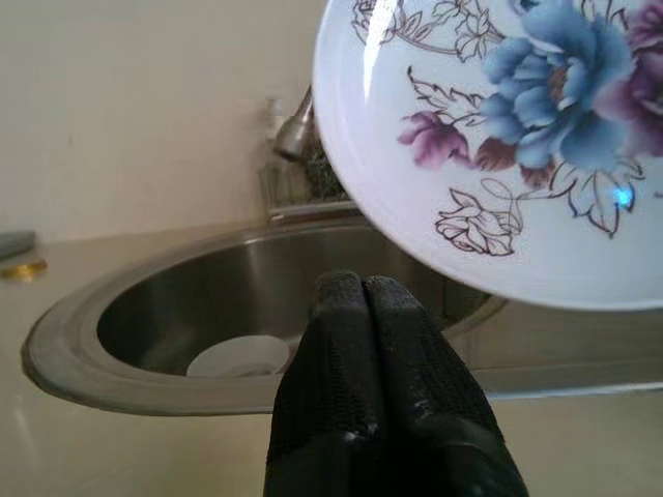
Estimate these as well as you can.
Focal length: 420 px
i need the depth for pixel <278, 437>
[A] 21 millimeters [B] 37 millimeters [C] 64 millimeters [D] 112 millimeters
C
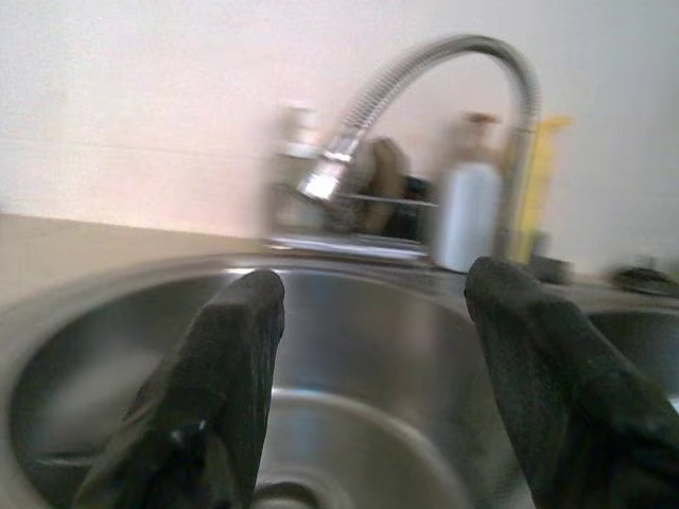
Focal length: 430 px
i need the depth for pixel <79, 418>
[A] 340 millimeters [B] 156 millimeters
A
